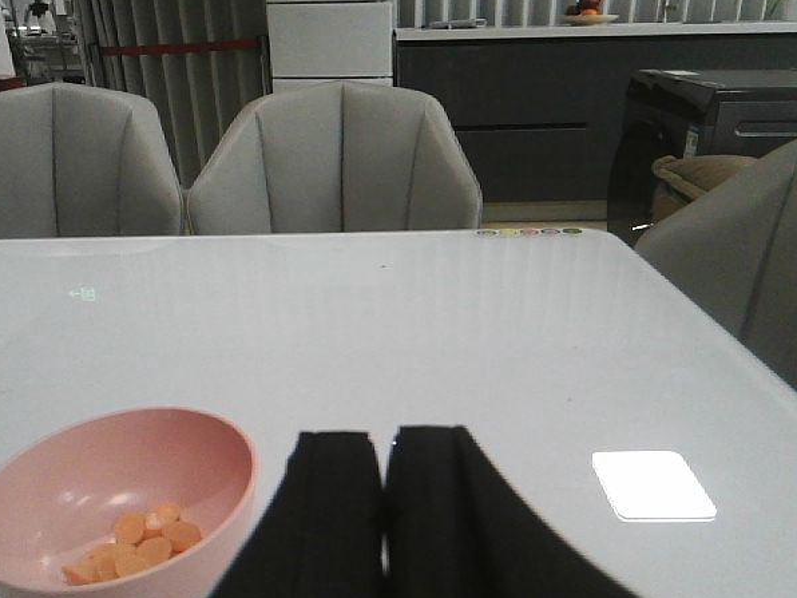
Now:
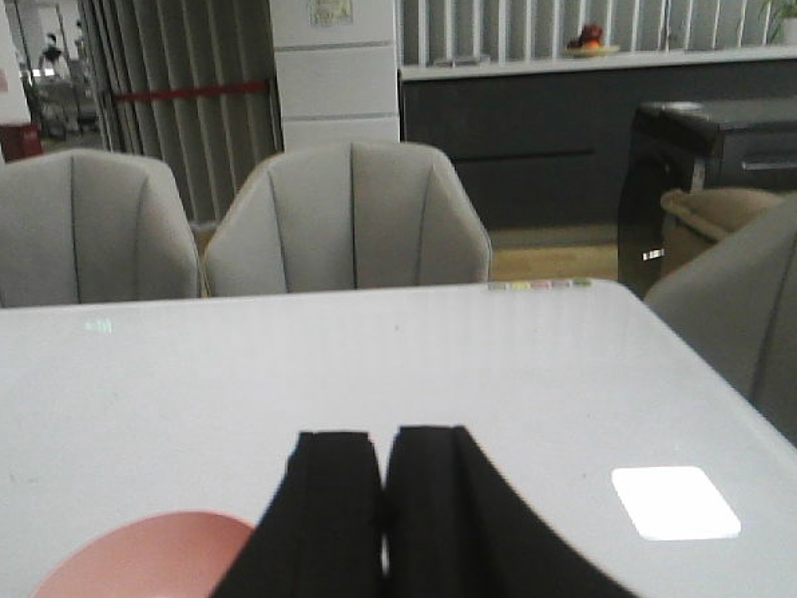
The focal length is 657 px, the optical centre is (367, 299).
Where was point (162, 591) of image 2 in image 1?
[135, 486]
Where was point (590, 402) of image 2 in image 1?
[577, 333]
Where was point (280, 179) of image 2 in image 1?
[268, 119]
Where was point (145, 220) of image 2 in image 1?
[127, 156]
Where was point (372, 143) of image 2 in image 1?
[364, 88]
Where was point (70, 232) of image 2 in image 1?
[49, 167]
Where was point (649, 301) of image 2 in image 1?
[638, 248]
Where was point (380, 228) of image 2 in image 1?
[369, 174]
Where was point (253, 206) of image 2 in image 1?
[240, 146]
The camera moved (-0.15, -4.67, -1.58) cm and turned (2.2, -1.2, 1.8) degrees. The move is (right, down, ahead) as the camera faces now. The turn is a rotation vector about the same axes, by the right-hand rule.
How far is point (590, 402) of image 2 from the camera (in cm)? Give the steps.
In image 1: (577, 333)
Lens distortion: small
With the camera's turn undone = (577, 333) rotated by (-2.2, 1.2, -1.8) degrees = (594, 352)
Disparity in y = 352 - 402 = -50 px
Pixels from centre = 352 - 299 = 53 px
Depth = (focal length * move down - pixels from centre * move ahead) / disparity = (657 * (-4.67) - 53 * (-1.58)) / (-50) = (-3068.19 - (-83.74)) / (-50) = -2984.45 / (-50) = 59.7 cm
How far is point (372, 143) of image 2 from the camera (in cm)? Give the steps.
In image 1: (364, 88)
Lens distortion: small
With the camera's turn undone = (364, 88) rotated by (-2.2, 1.2, -1.8) degrees = (372, 115)
Disparity in y = 115 - 143 = -28 px
Pixels from centre = 115 - 299 = -184 px
Depth = (focal length * move down - pixels from centre * move ahead) / disparity = (657 * (-4.67) - (-184) * (-1.58)) / (-28) = (-3068.19 - 290.72) / (-28) = -3358.91 / (-28) = 120.0 cm
